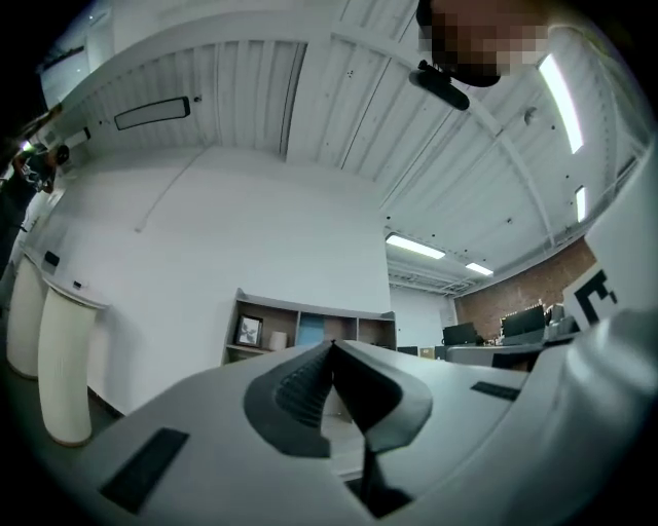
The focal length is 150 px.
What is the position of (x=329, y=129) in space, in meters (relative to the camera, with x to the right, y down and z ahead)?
(0.014, -1.309, 1.229)

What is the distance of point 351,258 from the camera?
108.8 cm

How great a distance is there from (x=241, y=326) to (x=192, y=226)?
774 mm

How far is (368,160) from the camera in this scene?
148.3cm

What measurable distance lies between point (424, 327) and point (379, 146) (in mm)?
4484

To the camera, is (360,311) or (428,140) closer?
(360,311)

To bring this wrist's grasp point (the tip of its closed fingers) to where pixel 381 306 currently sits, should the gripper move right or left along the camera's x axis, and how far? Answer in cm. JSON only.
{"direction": "right", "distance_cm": 35.6}

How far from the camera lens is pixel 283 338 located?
66.7cm

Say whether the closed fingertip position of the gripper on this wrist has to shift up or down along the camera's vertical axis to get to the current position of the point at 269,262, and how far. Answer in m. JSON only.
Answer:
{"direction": "up", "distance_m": 0.061}

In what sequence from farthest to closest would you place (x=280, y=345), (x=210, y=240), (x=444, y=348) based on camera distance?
(x=444, y=348) > (x=210, y=240) > (x=280, y=345)

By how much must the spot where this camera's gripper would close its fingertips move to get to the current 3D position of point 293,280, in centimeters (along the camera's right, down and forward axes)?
(-21.3, 4.9, 79.0)

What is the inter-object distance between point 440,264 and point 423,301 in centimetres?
156.3

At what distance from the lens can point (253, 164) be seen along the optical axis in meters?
1.261

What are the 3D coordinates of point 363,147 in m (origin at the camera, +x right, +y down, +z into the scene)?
(0.366, -1.207, 1.357)

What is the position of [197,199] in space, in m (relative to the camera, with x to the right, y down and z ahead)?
(-1.008, -0.497, 0.938)

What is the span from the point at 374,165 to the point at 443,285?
417.7cm

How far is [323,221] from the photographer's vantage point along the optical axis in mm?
1167

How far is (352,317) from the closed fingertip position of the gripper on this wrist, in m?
0.738

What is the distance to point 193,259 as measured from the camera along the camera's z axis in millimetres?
767

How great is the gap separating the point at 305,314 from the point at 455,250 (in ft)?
11.056

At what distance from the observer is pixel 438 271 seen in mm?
3344

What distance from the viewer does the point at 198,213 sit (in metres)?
0.898

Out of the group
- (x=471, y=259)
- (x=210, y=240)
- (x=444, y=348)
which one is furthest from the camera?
(x=471, y=259)

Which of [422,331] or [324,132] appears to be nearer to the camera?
[324,132]

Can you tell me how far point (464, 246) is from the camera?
2.489 metres

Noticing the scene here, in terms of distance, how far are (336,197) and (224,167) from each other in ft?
3.625

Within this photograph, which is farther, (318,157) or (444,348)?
(444,348)
